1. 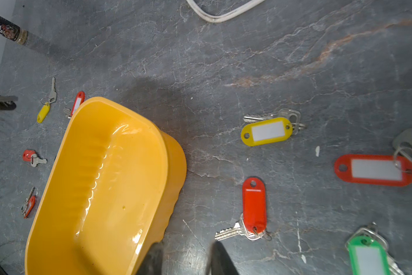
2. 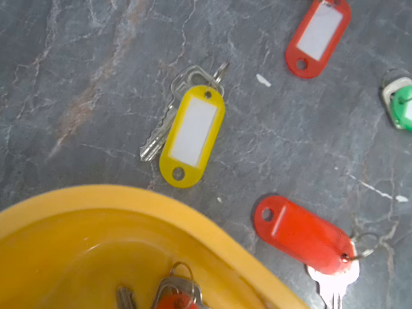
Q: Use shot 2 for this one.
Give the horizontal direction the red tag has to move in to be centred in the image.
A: left
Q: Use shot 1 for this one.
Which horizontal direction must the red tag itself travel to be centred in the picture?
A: left
